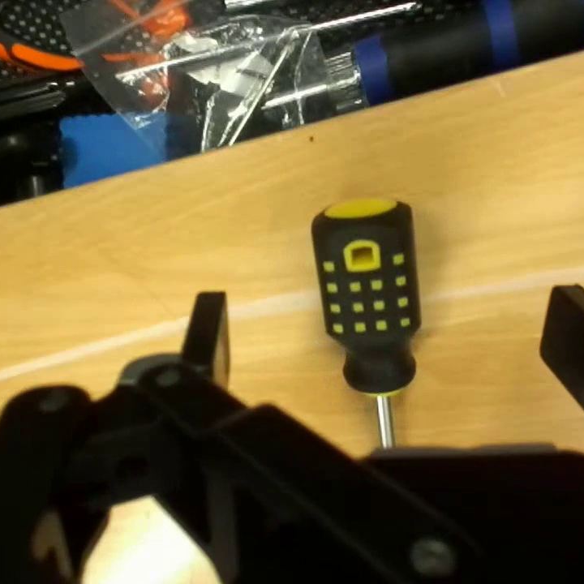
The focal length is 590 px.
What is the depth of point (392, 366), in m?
0.202
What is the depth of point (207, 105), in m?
0.324
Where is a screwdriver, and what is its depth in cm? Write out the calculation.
Position in the image: (367, 293)
Endpoints: (325, 328), (420, 319)
Size in pixels = √((420 - 325)² + (328 - 319)²) = 95 px
True size ≈ 3.1 cm
Distance from the camera = focal length × true size / size in pixels = 590 × 3.1 / 95 = 19.3 cm
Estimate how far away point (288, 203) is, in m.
0.217
